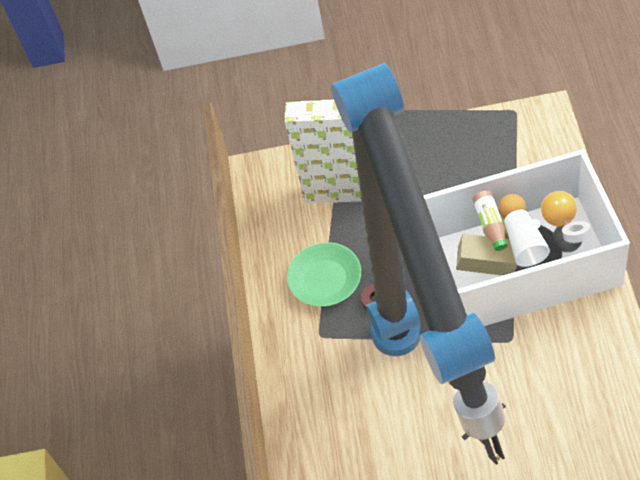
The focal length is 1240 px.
Prompt: Estimate the camera's range to the cup seen at (x=525, y=239).
Options: 2.62 m | 1.31 m | 0.33 m | 0.66 m
Response: 2.62 m

Prompt: Measure the spot at (x=317, y=470) to the bottle seen at (x=490, y=219), straight line.
Options: 0.65 m | 1.19 m | 0.36 m
Response: 0.65 m

Prompt: How far does the block seen at (x=484, y=256) lie from the point of view of this shot?
Options: 4.38 m | 2.68 m
Response: 2.68 m

